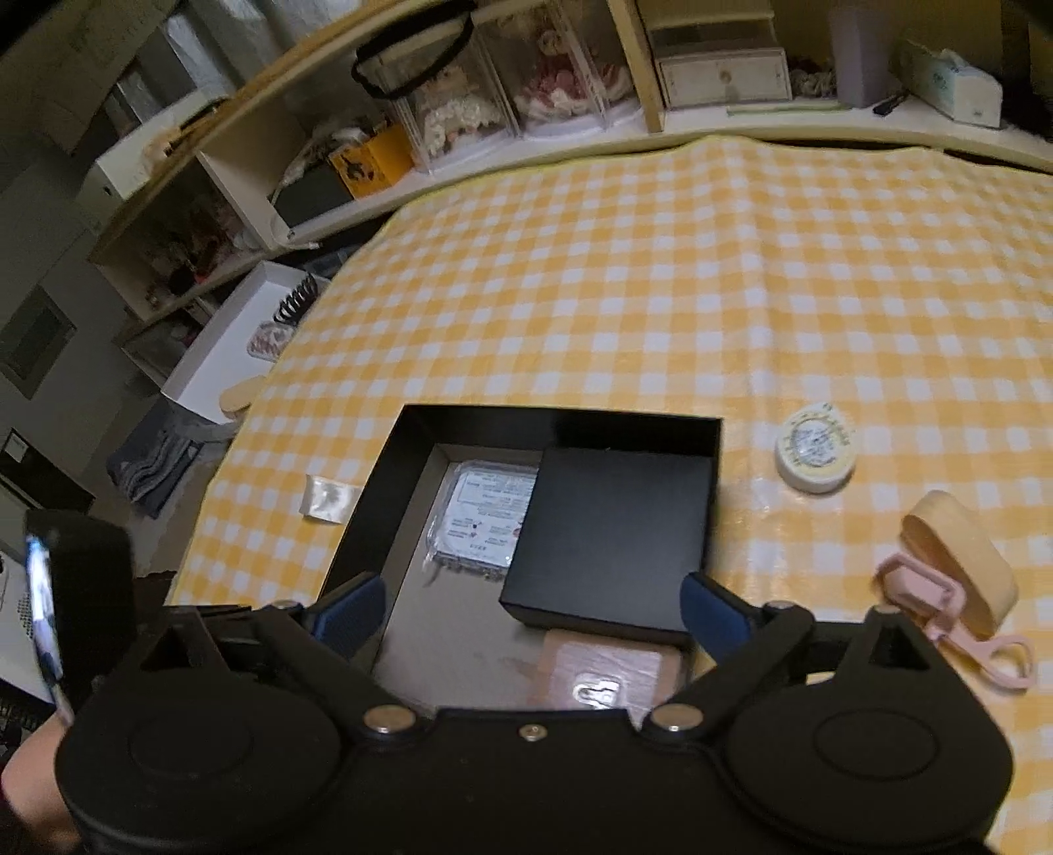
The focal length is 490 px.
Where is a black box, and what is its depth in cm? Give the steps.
Location: (616, 527)
Endpoints: (522, 528), (703, 553)
Span in pixels = sqrt((703 - 522)**2 + (553 - 528)**2) = 183 px
Real span ~ 9.6 cm
Depth = focal length * real span / span in pixels = 490 * 9.6 / 183 = 25.7 cm
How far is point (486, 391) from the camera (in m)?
0.37
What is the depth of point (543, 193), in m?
0.50
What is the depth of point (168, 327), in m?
1.06
